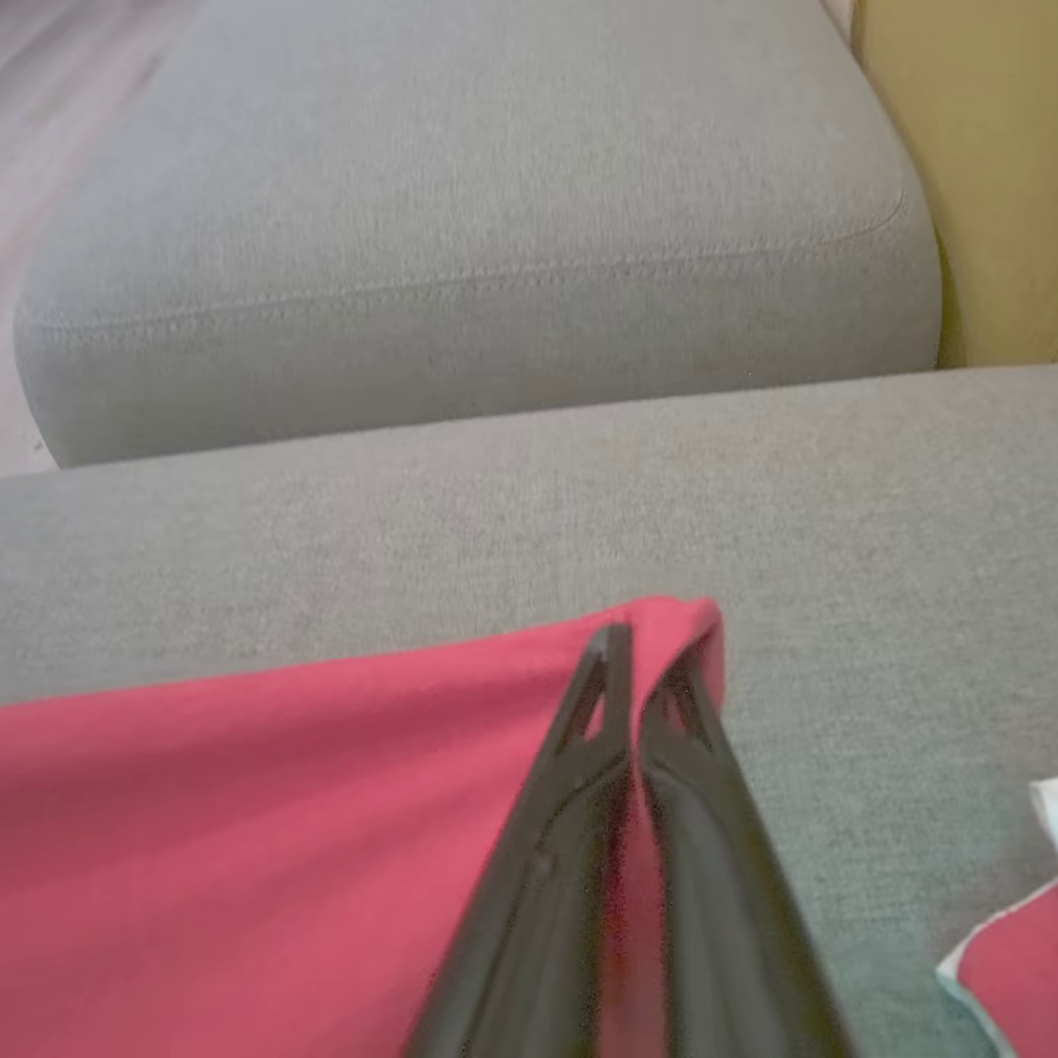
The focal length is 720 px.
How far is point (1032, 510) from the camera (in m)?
0.221
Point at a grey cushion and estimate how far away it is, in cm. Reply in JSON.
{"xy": [440, 207], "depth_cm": 38.2}
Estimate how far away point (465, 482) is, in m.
0.247
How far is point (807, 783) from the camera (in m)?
0.170
